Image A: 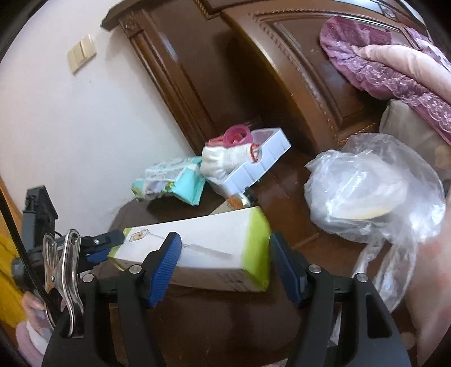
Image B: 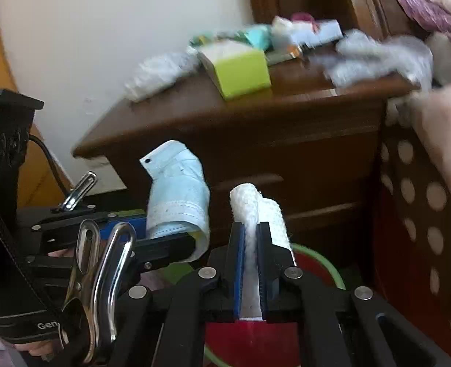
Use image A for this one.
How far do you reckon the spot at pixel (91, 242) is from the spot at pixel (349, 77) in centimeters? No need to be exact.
43
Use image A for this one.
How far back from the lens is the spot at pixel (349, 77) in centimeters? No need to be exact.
18
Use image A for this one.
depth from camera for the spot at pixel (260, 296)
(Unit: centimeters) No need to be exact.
11
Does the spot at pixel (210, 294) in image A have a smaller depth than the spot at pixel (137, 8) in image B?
yes
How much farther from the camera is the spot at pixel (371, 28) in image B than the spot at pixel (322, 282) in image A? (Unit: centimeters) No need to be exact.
21
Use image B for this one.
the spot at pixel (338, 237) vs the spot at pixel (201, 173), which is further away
spot at pixel (338, 237)
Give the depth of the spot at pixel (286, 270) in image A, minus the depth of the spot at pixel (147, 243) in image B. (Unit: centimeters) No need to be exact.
-4
